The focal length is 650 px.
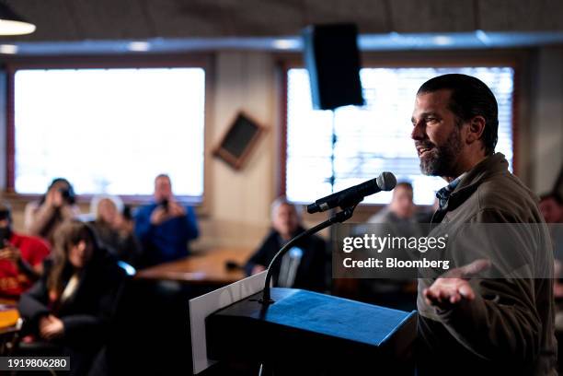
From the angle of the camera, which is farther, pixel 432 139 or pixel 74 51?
pixel 74 51

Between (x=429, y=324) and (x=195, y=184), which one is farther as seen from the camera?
(x=195, y=184)

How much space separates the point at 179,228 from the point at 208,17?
63.0 inches

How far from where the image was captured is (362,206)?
17.4 ft

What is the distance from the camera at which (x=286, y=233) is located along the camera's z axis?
4145 mm

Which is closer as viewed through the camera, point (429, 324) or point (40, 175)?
point (429, 324)

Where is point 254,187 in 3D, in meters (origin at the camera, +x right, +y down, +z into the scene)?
(-0.23, 0.00, 5.50)

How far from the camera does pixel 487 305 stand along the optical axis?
985mm

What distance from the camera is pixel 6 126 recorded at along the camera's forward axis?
5602 mm

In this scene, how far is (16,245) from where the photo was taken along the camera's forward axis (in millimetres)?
3725

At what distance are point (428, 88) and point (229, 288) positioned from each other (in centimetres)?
54

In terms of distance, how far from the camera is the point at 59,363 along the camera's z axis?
1973mm

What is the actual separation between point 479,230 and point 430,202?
3982 mm

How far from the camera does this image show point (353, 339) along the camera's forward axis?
1065 mm

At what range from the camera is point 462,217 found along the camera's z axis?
114 centimetres

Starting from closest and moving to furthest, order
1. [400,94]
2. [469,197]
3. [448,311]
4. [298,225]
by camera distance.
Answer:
1. [448,311]
2. [469,197]
3. [298,225]
4. [400,94]

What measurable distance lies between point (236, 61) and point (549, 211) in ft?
9.39

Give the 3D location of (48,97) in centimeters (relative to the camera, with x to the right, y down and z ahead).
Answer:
(-203, -79, 565)

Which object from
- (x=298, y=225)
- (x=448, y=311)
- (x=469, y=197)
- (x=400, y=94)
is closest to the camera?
(x=448, y=311)

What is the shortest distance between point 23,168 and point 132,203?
988 mm

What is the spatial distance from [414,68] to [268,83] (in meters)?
1.21

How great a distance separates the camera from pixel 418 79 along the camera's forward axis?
5281 mm

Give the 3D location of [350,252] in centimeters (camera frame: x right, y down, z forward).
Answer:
(15, 14, 141)
